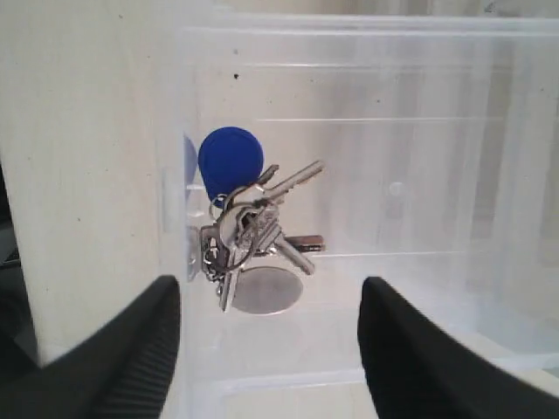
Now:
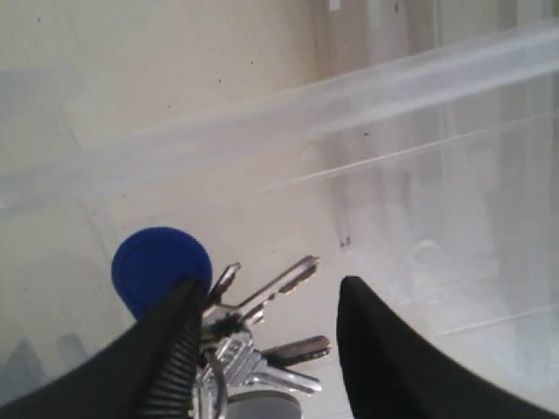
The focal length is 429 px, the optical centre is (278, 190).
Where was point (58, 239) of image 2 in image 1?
[128, 183]
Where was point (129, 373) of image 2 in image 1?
on the gripper
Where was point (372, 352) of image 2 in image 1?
on the gripper
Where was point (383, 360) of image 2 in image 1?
on the gripper
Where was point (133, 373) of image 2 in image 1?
on the gripper
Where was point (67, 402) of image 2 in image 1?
on the gripper
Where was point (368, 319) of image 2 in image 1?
on the gripper
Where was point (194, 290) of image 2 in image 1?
on the gripper
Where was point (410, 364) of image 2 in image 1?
on the gripper
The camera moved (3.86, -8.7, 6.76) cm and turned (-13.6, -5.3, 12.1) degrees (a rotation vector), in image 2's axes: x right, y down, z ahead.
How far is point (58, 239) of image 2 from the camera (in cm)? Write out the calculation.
Match in image 1: (128, 183)
Lens distortion: small
Corrected for the turn = (128, 183) rotated by (13.6, 5.3, -12.1) degrees = (159, 109)
Disparity in y = 109 - 239 = -130 px
Pixels from centre = 109 - 190 = -81 px
Depth = (focal length * move down - pixels from centre * move ahead) / disparity = (429 * (-8.7) - (-81) * 6.76) / (-130) = (-3732.3 - (-547.56)) / (-130) = -3184.74 / (-130) = 24.5 cm
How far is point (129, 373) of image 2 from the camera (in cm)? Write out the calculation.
Match in image 1: it moves with the camera, so can't triangulate
Depth ≈ 7.1 cm
